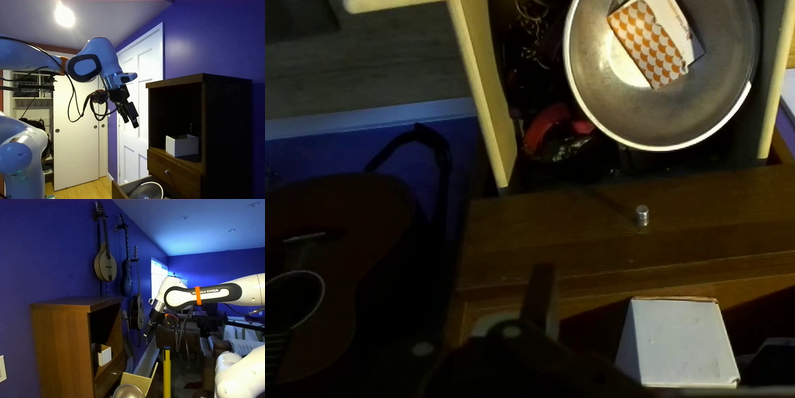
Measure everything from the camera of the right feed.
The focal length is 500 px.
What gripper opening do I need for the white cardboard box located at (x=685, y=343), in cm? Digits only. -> 10
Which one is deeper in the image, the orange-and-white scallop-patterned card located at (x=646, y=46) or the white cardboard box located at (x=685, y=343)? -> orange-and-white scallop-patterned card
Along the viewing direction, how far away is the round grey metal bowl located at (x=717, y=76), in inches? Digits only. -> 21
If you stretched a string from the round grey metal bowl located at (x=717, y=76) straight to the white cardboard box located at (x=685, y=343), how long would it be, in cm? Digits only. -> 28
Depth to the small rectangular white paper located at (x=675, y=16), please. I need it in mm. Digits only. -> 525
